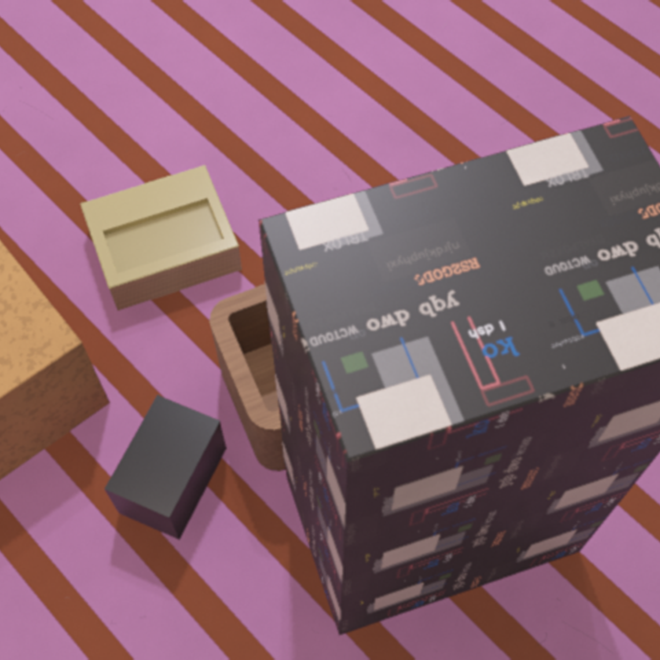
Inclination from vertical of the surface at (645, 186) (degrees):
90
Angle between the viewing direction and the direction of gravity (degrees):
28
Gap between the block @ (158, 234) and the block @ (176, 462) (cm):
6.9
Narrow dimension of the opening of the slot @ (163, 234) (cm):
2.7
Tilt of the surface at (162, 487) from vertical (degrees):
90
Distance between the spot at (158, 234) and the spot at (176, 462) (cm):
13.2
